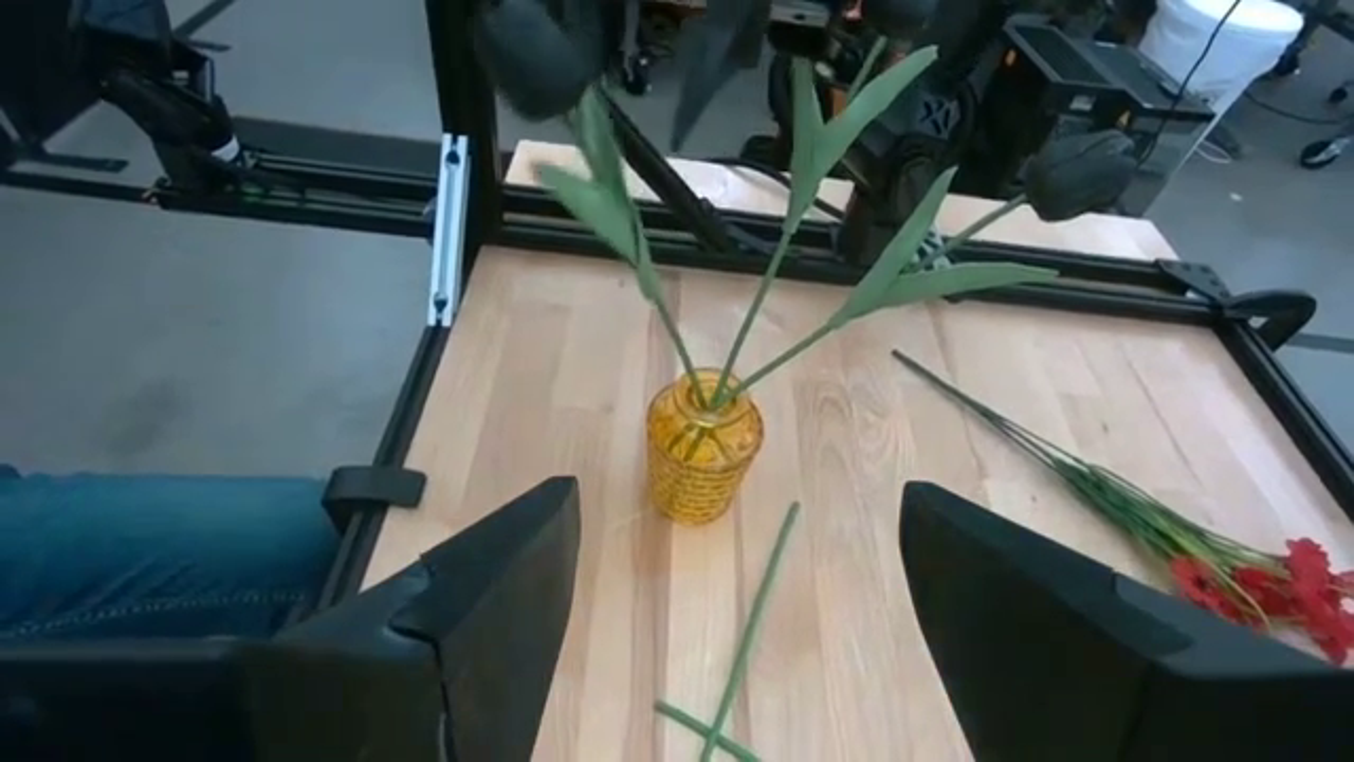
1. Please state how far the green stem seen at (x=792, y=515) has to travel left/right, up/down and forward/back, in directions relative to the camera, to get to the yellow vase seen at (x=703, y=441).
0.063 m to the left, 0.057 m up and 0.068 m back
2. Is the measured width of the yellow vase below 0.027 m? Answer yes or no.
no
